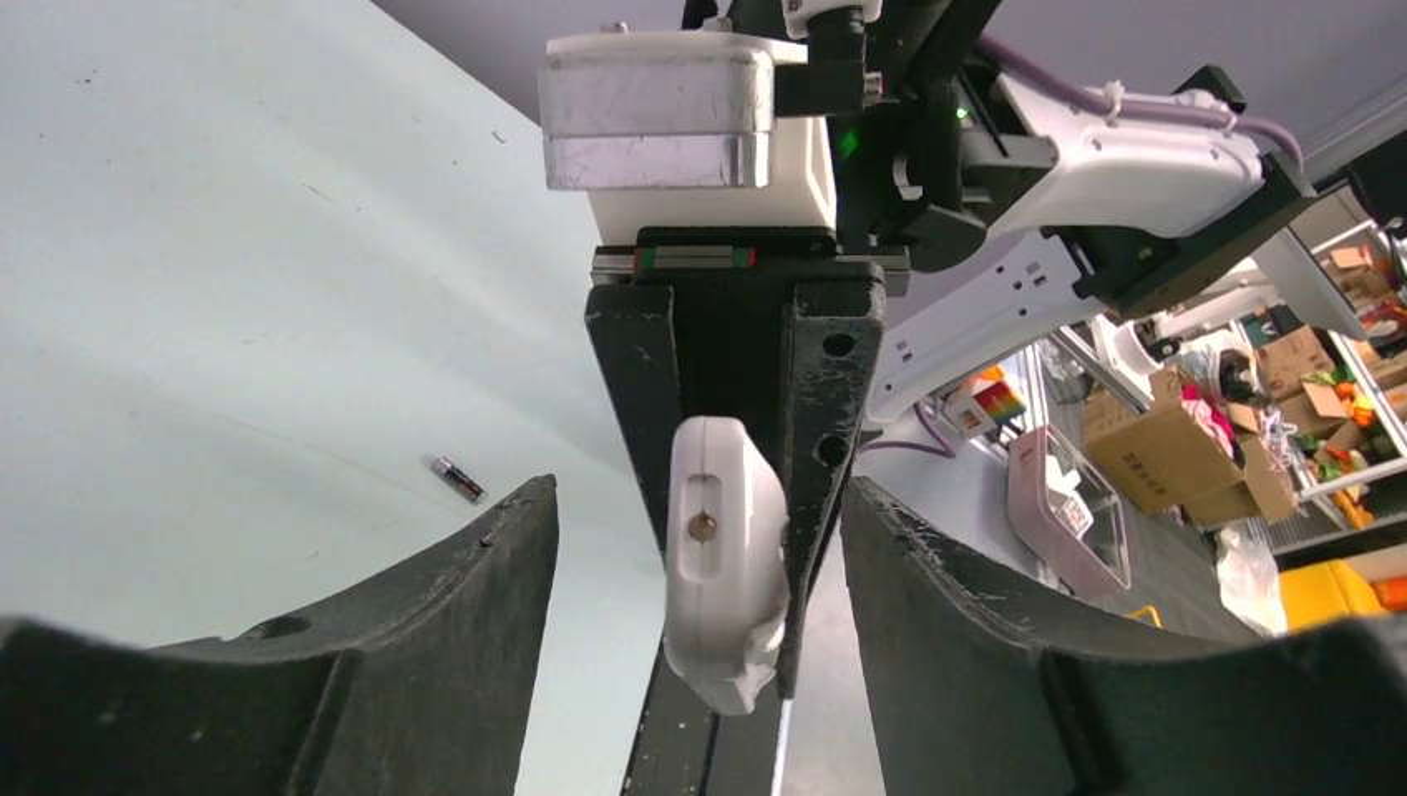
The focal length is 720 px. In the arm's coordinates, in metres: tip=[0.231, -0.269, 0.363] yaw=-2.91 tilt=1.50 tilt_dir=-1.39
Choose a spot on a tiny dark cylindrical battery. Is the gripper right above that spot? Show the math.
Tiny dark cylindrical battery: pixel (442, 465)
Where the gripper would land: (701, 490)
Error right in the picture ≈ 0.017 m (measured in the arm's xy plane; from this camera angle, the point appears left of the landing spot)
Error up in the picture ≈ 0.182 m
Picture right, in the arm's axes = (cos(yaw), sin(yaw)) = (cos(-2.91), sin(-2.91)) = (-0.973, -0.230)
Picture up, in the arm's axes = (-sin(yaw), cos(yaw)) = (0.230, -0.973)
Move = error right · picture right + error up · picture up = 0.017 · (-0.973, -0.230) + 0.182 · (0.230, -0.973) = (0.025, -0.181) m
Target = tip + move = (0.231, -0.269) + (0.025, -0.181) = (0.256, -0.450) m
Distance to move = √(0.025² + (-0.181)²) = 0.183 m
Lined up (within 0.02 m)? 0.183 ≥ 0.02, so no
